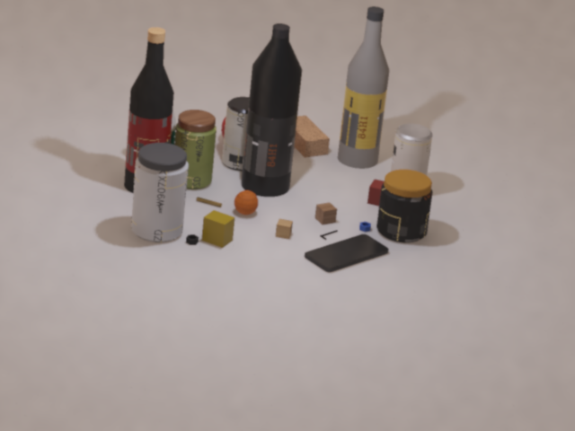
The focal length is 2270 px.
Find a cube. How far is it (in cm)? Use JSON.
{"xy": [325, 213], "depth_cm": 396.0}
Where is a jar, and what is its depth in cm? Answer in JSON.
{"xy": [197, 145], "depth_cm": 399.6}
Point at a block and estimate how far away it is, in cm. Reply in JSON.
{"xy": [284, 229], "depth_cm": 390.4}
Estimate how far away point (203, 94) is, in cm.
440.0
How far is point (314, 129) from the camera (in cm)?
422.8
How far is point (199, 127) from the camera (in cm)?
398.3
